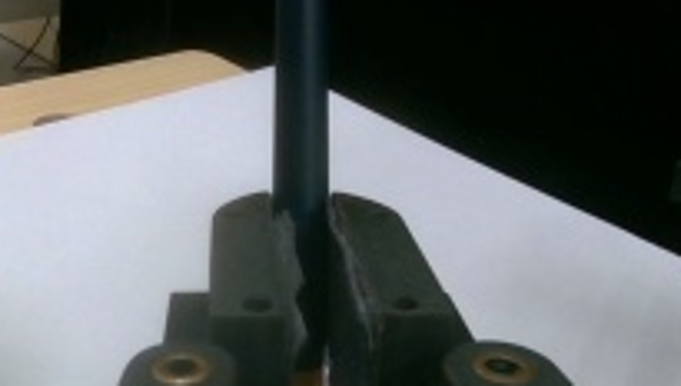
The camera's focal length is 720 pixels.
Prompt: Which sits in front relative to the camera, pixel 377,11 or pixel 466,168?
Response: Pixel 466,168.

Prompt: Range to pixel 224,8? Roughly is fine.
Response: Approximately 149 centimeters.

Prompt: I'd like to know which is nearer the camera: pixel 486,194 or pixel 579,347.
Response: Pixel 579,347.

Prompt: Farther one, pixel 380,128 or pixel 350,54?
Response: Pixel 350,54.

